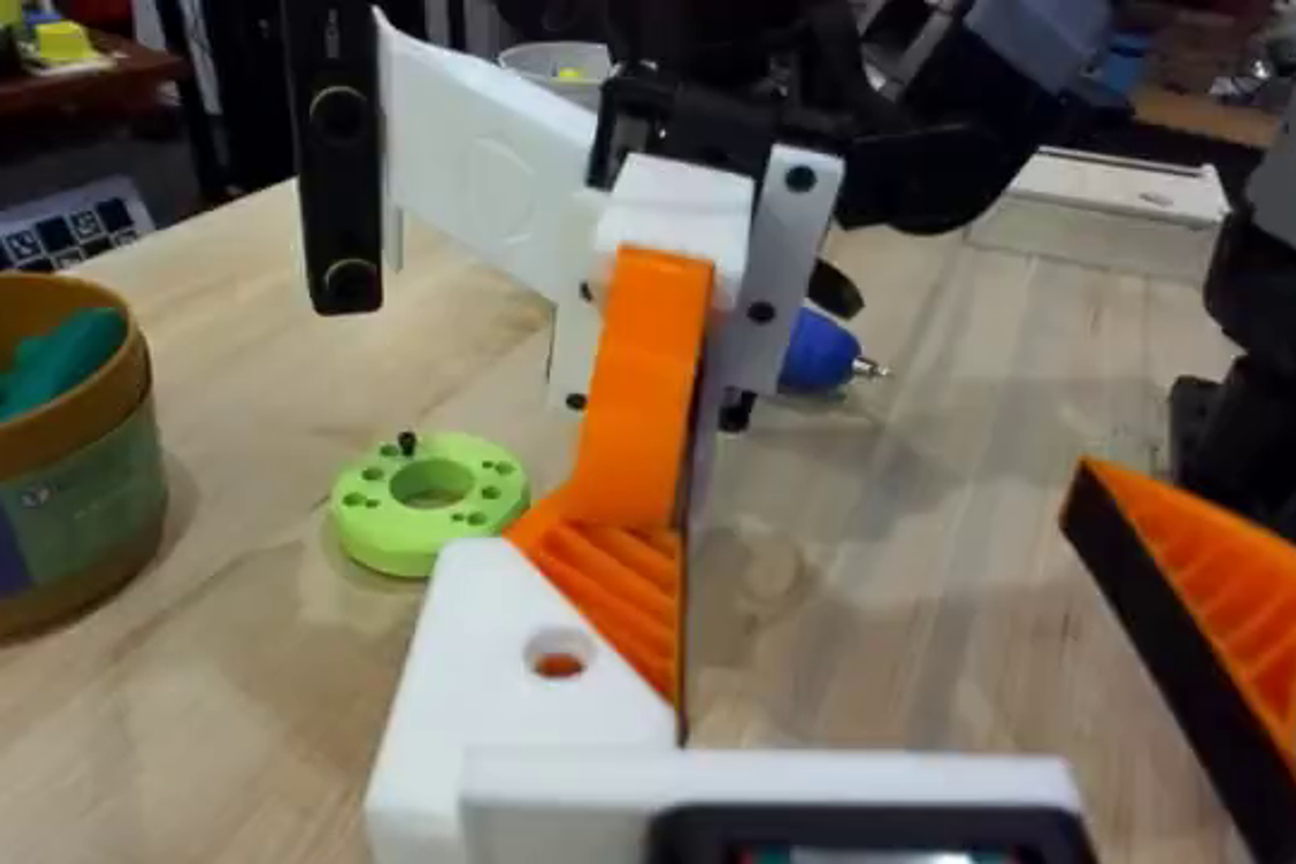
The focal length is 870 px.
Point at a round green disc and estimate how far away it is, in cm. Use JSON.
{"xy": [438, 495], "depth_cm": 42.4}
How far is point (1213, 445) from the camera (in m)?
0.45
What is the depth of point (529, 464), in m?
0.45
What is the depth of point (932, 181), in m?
0.34
